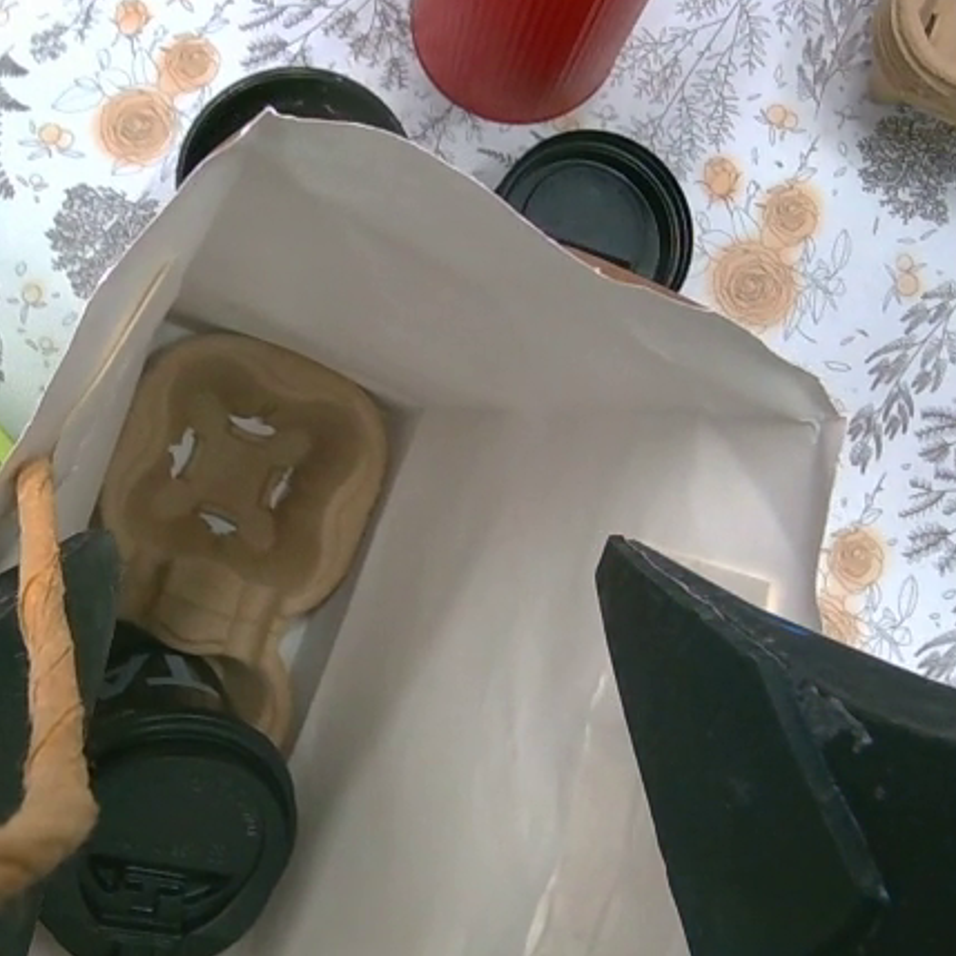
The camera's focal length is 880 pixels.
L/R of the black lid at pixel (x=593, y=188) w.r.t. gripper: right
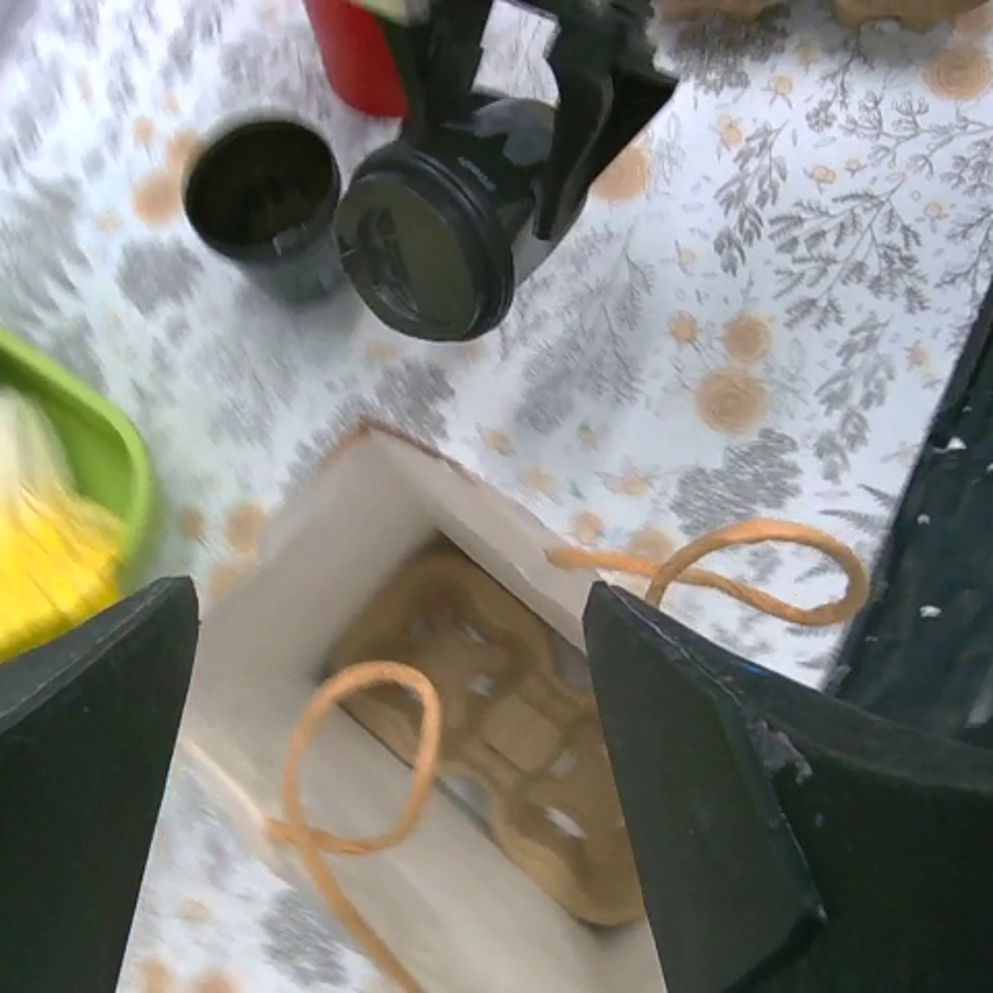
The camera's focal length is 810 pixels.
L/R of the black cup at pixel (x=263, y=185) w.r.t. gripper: left
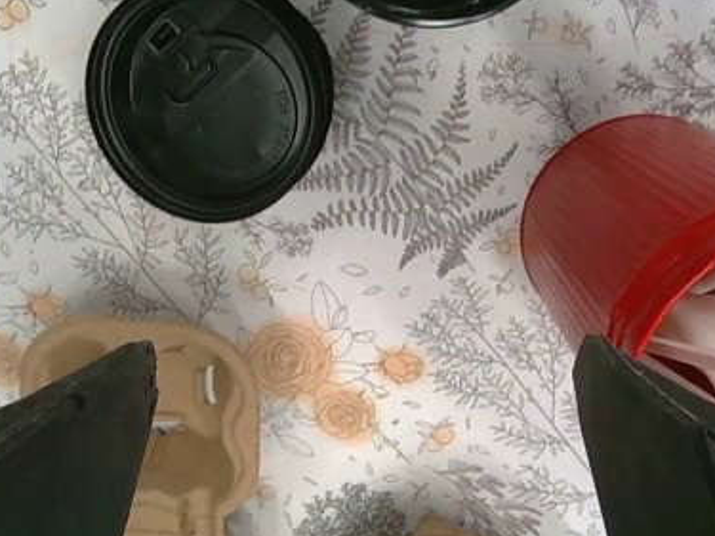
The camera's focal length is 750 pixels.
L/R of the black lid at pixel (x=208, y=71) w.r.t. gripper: left
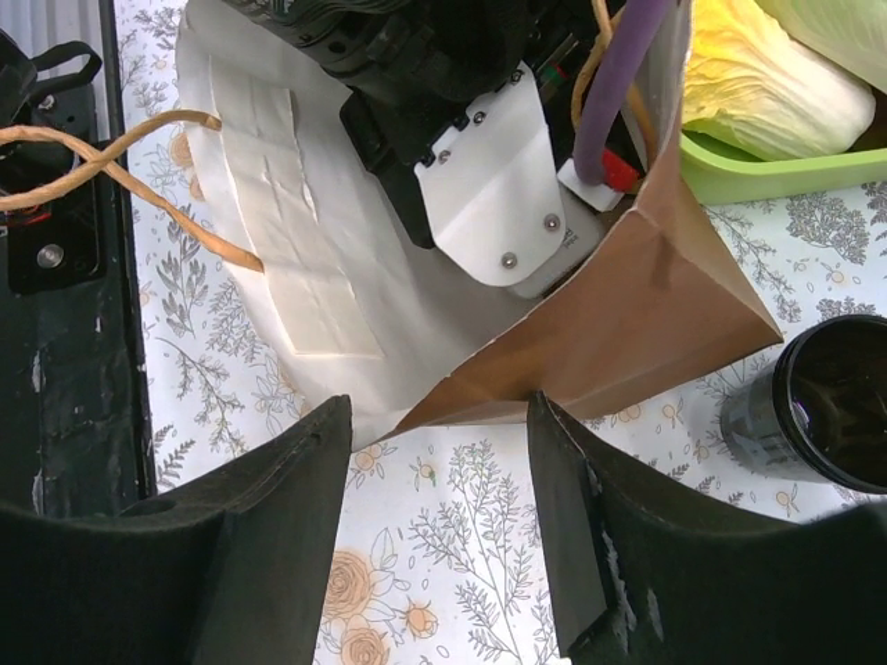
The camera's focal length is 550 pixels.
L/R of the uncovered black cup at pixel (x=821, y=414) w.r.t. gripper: right
